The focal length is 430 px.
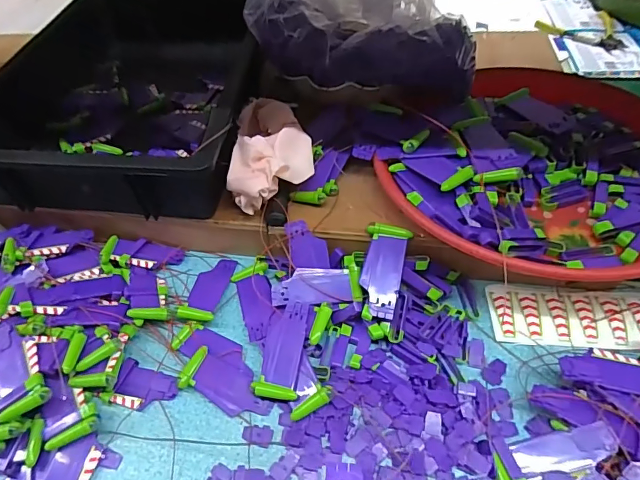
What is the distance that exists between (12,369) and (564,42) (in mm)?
933

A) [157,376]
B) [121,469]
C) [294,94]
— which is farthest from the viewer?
[294,94]

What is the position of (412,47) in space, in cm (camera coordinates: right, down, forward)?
(9.6, -20.2, 46.2)

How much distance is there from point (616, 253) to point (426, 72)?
250 millimetres

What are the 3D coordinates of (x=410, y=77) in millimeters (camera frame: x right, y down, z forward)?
(96, -175, 473)

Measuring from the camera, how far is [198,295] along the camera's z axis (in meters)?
0.449

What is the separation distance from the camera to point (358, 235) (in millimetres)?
438

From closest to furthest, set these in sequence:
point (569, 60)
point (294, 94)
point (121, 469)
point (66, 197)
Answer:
point (121, 469), point (66, 197), point (294, 94), point (569, 60)

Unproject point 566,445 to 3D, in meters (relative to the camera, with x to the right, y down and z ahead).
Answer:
(0.186, 0.157, 0.345)

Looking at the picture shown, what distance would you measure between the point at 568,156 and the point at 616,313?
0.162 metres

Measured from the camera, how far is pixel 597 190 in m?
0.451

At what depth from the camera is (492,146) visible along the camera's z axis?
0.457 m

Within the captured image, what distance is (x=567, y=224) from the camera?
43.3cm

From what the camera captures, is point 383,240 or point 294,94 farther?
point 294,94

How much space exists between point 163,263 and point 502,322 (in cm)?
35.9

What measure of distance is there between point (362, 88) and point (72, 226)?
14.93 inches

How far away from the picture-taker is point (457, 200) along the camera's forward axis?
42.4 cm

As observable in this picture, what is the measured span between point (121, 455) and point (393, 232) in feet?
1.053

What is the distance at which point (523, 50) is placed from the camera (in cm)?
66.1

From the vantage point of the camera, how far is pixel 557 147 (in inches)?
18.73

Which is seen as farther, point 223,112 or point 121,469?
point 223,112

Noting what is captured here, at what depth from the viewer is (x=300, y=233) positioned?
1.435 ft

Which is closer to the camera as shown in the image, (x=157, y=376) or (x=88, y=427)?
(x=88, y=427)
